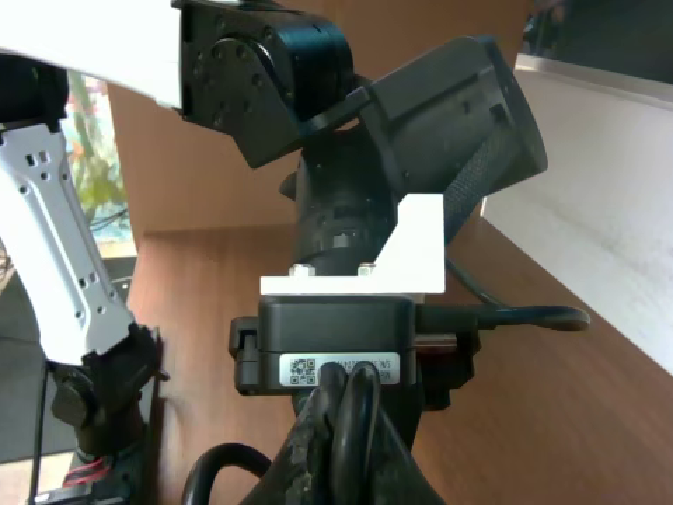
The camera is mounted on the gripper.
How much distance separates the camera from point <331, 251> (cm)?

about 20.4 centimetres

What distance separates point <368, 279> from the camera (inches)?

about 4.9 inches

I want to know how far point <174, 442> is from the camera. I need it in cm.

about 53.3 centimetres

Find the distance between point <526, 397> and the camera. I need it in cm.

about 62.5 centimetres

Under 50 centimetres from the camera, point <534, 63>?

no

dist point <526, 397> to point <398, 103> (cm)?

about 55.6 centimetres

